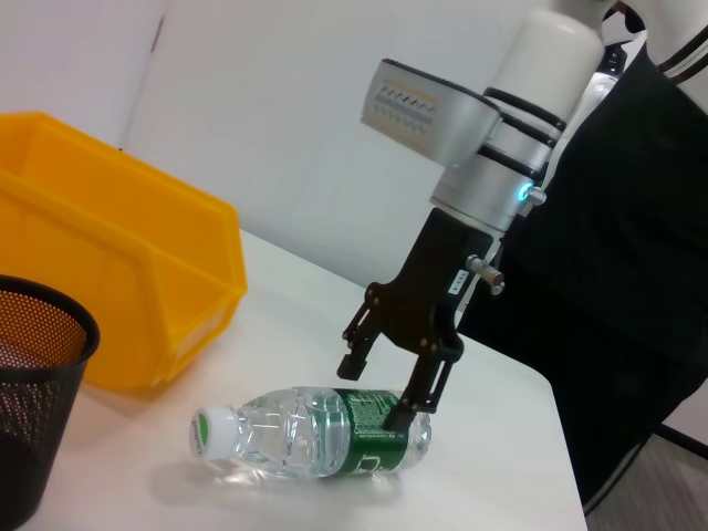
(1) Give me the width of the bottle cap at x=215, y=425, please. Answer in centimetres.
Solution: 2.9 centimetres wide.
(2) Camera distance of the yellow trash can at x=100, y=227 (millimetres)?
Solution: I'd estimate 411 millimetres.
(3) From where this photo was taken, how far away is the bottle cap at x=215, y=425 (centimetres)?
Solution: 40.6 centimetres, roughly.
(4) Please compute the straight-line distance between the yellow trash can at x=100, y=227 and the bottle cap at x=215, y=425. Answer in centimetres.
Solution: roughly 13.9 centimetres
